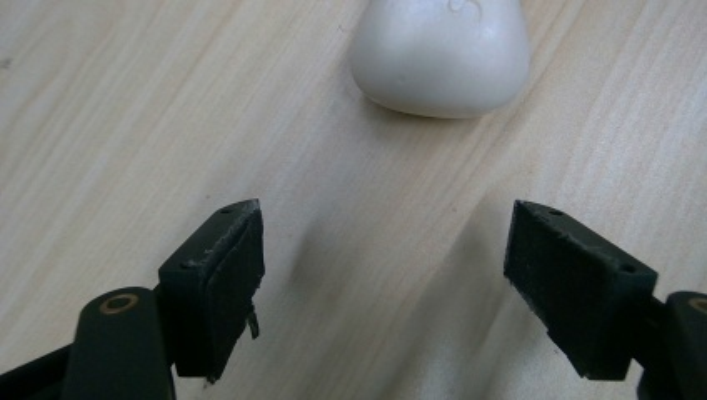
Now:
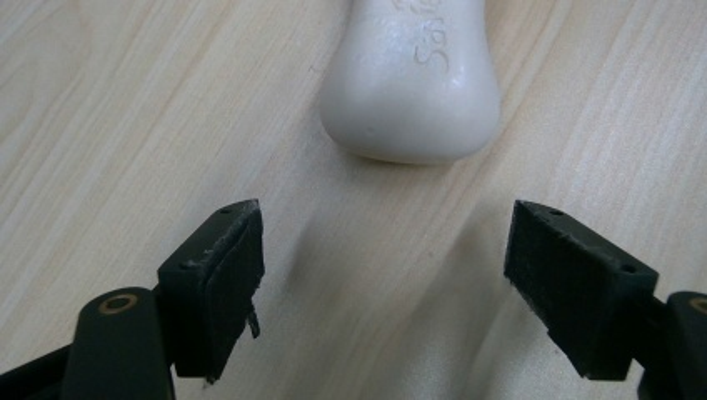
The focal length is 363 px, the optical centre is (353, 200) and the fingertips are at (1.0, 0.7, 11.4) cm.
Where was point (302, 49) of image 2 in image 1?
[331, 9]
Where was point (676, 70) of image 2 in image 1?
out of view
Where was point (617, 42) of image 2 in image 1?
[649, 5]
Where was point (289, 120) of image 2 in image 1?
[317, 78]
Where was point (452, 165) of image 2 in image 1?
[479, 122]
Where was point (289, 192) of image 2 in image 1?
[314, 148]
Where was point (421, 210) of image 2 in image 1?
[444, 168]
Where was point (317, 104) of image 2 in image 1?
[345, 62]
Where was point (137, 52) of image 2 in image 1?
[168, 10]
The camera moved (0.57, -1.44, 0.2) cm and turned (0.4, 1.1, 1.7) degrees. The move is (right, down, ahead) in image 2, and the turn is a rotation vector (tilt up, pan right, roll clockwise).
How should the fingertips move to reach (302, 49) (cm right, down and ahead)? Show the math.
In image 1: (331, 9)
Lens distortion: small
Without the rotation = (331, 9) rotated by (-0.4, -1.1, -1.7) degrees = (318, 13)
Parallax in y = 13 - 49 = -36 px
Pixels from centre = 13 - 200 = -187 px
Depth = (focal length * move down - pixels from centre * move ahead) / parallax = (363 * (-1.44) - (-187) * 0.2) / (-36) = (-522.72 - (-37.4)) / (-36) = -485.32 / (-36) = 13.5 cm
Right of the camera = (x - centre x) * depth / focal length = (302 - 353) * 13.5 / 363 = -1.9 cm
Down from the camera = (y - centre y) * depth / focal length = (49 - 200) * 13.5 / 363 = -5.6 cm
Offset = (right, down, depth) - fingertips = (-1.9, -5.6, 13.5) - (1.0, 0.7, 11.4) = (-2.9, -6.3, 2.1) cm
Between the fingers? no
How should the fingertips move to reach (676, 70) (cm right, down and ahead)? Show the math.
In image 1: out of view, so can't triangulate
Estimated depth ~ 12.0 cm
Right of the camera = (x - centre x) * depth / focal length = (676 - 353) * 12.0 / 363 = 10.7 cm
Down from the camera = (y - centre y) * depth / focal length = (70 - 200) * 12.0 / 363 = -4.3 cm
Offset = (right, down, depth) - fingertips = (10.7, -4.3, 12.0) - (1.0, 0.7, 11.4) = (9.7, -5.0, 0.6) cm
Between the fingers? no
